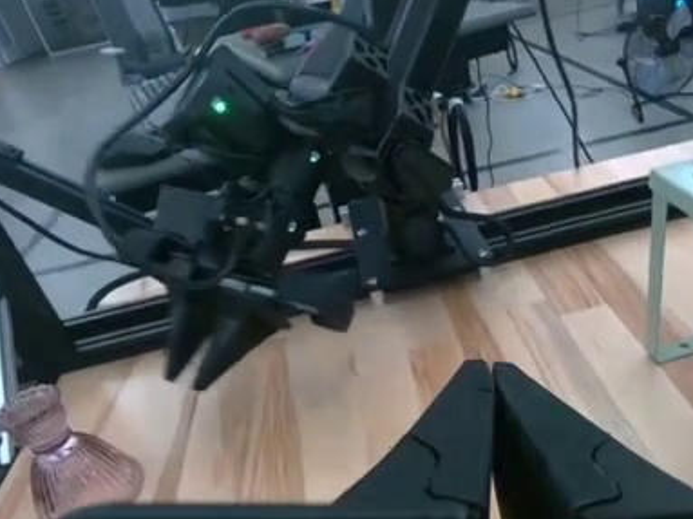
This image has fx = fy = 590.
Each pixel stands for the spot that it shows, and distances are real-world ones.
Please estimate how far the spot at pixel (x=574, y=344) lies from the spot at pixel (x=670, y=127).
Looks like 266.8 cm.
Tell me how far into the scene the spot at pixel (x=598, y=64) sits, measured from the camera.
Estimated at 358.1 cm.
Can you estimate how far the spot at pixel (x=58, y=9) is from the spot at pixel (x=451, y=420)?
Close to 491.0 cm.
